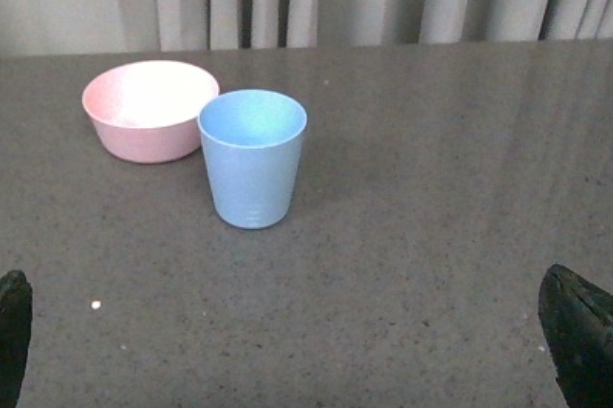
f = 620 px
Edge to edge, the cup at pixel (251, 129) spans 6.5 cm.
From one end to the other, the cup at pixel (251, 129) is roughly 10.2 cm.
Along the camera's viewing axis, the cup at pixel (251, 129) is 46.9 cm out.
